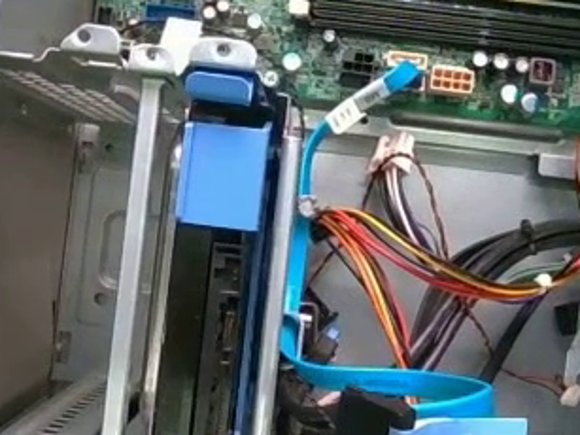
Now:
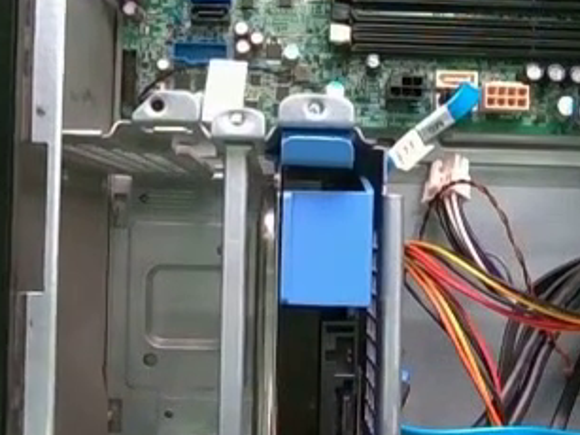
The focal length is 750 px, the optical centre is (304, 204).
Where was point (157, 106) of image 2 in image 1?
[84, 37]
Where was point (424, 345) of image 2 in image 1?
[357, 309]
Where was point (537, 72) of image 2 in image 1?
[483, 60]
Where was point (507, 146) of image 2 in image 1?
[454, 129]
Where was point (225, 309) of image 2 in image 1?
[129, 225]
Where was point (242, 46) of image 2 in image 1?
[209, 12]
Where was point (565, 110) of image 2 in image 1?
[508, 98]
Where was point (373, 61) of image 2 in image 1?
[329, 36]
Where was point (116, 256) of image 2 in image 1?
[78, 199]
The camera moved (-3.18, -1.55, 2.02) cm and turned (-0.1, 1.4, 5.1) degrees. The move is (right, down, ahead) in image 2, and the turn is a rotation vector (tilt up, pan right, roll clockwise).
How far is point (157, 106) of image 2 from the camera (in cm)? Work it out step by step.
In image 1: (84, 37)
Lens distortion: small
Without the rotation = (84, 37) rotated by (0.1, -1.4, -5.1) degrees = (50, 56)
Shift in x = 50 - 157 = -107 px
Pixels from centre = 50 - 304 = -254 px
Depth = (focal length × move right - pixels from centre × move ahead) / shift = (750 × (-3.18) - (-254) × 2.02) / (-107) = (-2385 - (-513.08)) / (-107) = -1871.92 / (-107) = 17.5 cm
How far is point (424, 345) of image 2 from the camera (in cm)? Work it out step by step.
In image 1: (357, 309)
Lens distortion: small
Without the rotation = (357, 309) rotated by (0.1, -1.4, -5.1) degrees = (348, 303)
Shift in x = 348 - 424 = -76 px
Pixels from centre = 348 - 304 = 44 px
Depth = (focal length × move right - pixels from centre × move ahead) / shift = (750 × (-3.18) - 44 × 2.02) / (-76) = (-2385 - 88.88) / (-76) = -2473.88 / (-76) = 32.6 cm
